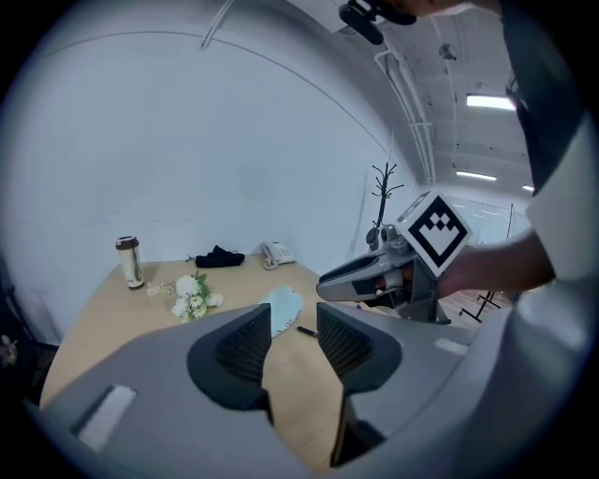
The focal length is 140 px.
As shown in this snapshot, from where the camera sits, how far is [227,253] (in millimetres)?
746

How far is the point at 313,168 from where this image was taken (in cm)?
102.2

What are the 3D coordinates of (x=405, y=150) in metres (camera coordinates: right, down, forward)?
(2.504, -1.993, 2.410)

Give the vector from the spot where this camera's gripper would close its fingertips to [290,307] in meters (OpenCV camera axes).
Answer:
(-0.022, 0.154, 0.282)

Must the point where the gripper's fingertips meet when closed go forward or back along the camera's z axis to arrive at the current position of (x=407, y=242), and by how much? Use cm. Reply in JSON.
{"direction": "forward", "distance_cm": 2.3}

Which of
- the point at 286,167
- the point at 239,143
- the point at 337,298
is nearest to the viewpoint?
the point at 337,298

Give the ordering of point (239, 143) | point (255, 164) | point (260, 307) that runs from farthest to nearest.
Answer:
1. point (255, 164)
2. point (239, 143)
3. point (260, 307)

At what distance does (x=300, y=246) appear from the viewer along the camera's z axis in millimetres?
1109

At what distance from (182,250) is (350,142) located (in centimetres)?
167.4

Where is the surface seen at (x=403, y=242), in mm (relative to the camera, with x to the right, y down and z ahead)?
(123, 6, 137)

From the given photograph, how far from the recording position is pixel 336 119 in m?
1.054

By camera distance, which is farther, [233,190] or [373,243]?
[373,243]

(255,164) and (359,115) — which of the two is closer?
(255,164)

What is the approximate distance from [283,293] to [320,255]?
90.6cm

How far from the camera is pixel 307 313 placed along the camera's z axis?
16.89 inches

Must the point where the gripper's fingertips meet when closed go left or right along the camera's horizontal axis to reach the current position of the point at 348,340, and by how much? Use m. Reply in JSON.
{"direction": "right", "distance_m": 0.021}

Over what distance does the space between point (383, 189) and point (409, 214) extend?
1.669 meters

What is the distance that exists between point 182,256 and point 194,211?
0.246 meters

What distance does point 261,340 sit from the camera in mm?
84

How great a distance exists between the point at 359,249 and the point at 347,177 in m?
0.951

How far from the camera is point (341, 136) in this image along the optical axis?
3.718 feet

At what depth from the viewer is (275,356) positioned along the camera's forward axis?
0.873ft

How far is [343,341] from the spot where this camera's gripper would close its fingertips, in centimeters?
4.6

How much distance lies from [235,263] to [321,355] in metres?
0.580

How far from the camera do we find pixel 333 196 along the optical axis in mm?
1233

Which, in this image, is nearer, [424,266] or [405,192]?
[424,266]

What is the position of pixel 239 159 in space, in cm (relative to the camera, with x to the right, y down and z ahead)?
(-31.2, -43.5, 69.4)
